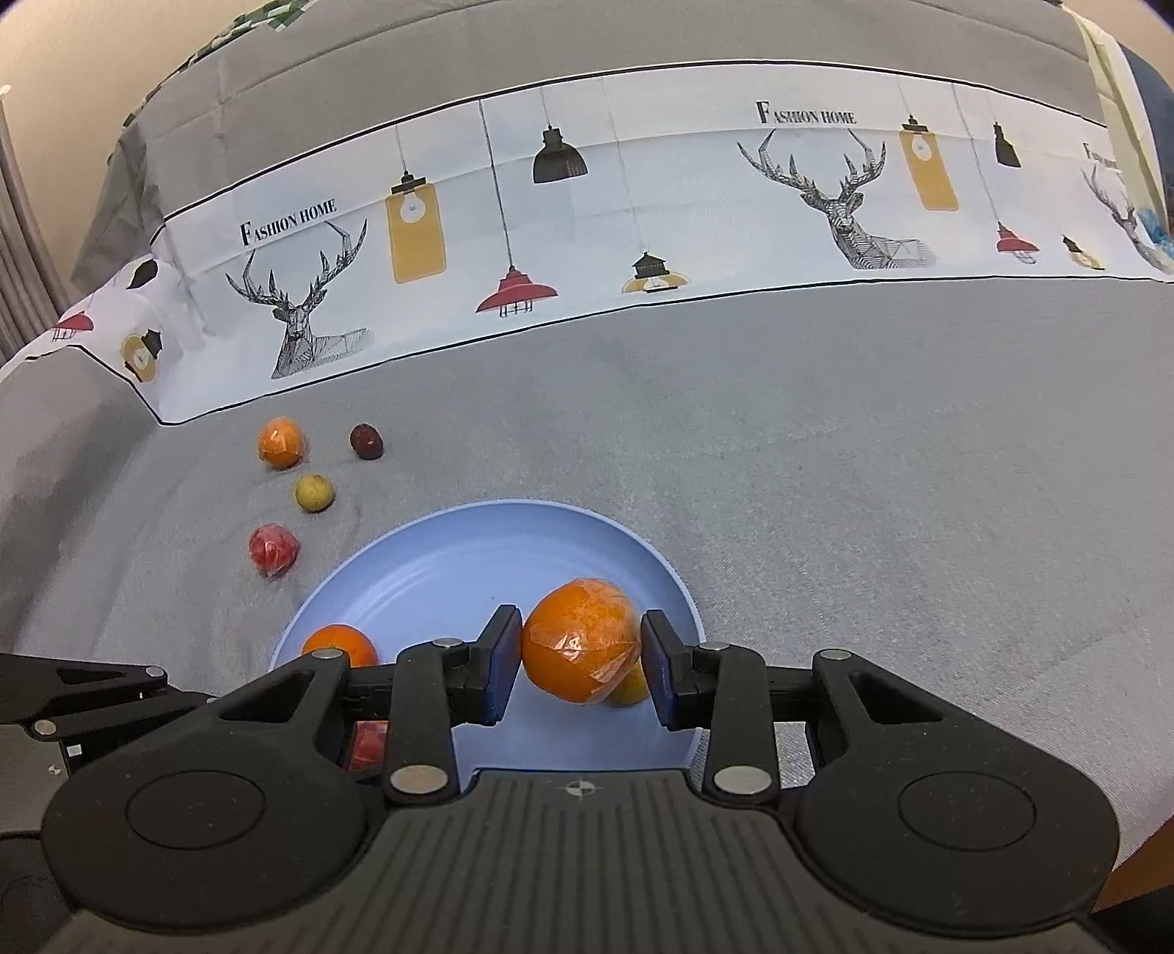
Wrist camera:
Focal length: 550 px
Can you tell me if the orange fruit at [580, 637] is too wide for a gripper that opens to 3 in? No.
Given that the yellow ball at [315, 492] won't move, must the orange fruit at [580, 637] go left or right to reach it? Left.
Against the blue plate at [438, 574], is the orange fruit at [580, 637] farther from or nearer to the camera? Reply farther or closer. Closer.
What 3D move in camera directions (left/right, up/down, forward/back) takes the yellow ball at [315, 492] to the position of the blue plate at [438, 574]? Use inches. Right: 4.2 in, down: 1.7 in, back: 2.6 in.
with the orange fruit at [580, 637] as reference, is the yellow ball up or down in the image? Up.
